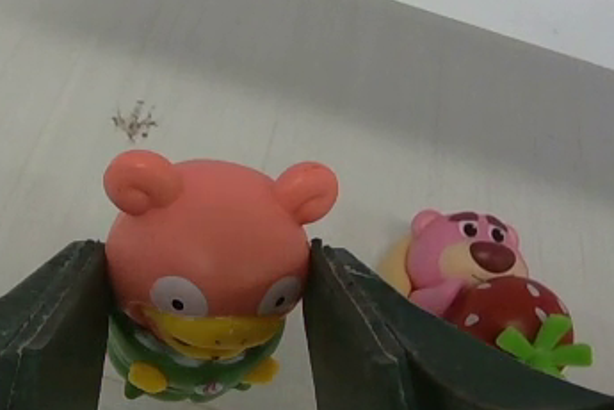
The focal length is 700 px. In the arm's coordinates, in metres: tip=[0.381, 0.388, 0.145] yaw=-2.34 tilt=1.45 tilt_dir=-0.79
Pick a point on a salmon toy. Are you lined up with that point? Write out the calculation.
Salmon toy: pixel (205, 245)
Going straight down, the gripper lands at: (198, 232)
Offset right in the image: about -0.002 m
Offset up in the image: about -0.013 m
Image right, in the arm's axes = (cos(yaw), sin(yaw)) = (cos(-2.34), sin(-2.34)) = (-0.696, -0.718)
Image up, in the arm's axes = (-sin(yaw), cos(yaw)) = (0.718, -0.696)
Move = offset right * image right + offset up * image up = -0.002 * (-0.696, -0.718) + (-0.013) * (0.718, -0.696) = (-0.008, 0.010) m
Goal = tip + move = (0.381, 0.388) + (-0.008, 0.010) = (0.373, 0.398) m
Length of the move = sqrt((-0.008)^2 + 0.010^2) = 0.013 m
Lined up (within 0.02 m)? 0.013 < 0.02, so yes
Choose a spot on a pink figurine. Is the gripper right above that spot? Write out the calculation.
Pink figurine: pixel (454, 252)
Going straight down, the gripper lands at: (198, 232)
Offset right in the image: about 0.082 m
Offset up in the image: about 0.019 m (measured parallel to the ground, though from here the point appears below the landing spot)
Image right, in the arm's axes = (cos(yaw), sin(yaw)) = (cos(-2.34), sin(-2.34)) = (-0.696, -0.718)
Image up, in the arm's axes = (-sin(yaw), cos(yaw)) = (0.718, -0.696)
Move = offset right * image right + offset up * image up = 0.082 * (-0.696, -0.718) + 0.019 * (0.718, -0.696) = (-0.043, -0.072) m
Goal = tip + move = (0.381, 0.388) + (-0.043, -0.072) = (0.338, 0.316) m
Length of the move = sqrt((-0.043)^2 + (-0.072)^2) = 0.084 m
Lined up (within 0.02 m)? 0.084 >= 0.02, so no
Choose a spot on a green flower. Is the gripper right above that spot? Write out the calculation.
Green flower: pixel (545, 355)
Going straight down, the gripper lands at: (198, 232)
Offset right in the image: about 0.090 m
Offset up in the image: about -0.016 m
Image right, in the arm's axes = (cos(yaw), sin(yaw)) = (cos(-2.34), sin(-2.34)) = (-0.696, -0.718)
Image up, in the arm's axes = (-sin(yaw), cos(yaw)) = (0.718, -0.696)
Move = offset right * image right + offset up * image up = 0.090 * (-0.696, -0.718) + (-0.016) * (0.718, -0.696) = (-0.074, -0.053) m
Goal = tip + move = (0.381, 0.388) + (-0.074, -0.053) = (0.307, 0.335) m
Length of the move = sqrt((-0.074)^2 + (-0.053)^2) = 0.091 m
Lined up (within 0.02 m)? 0.091 >= 0.02, so no
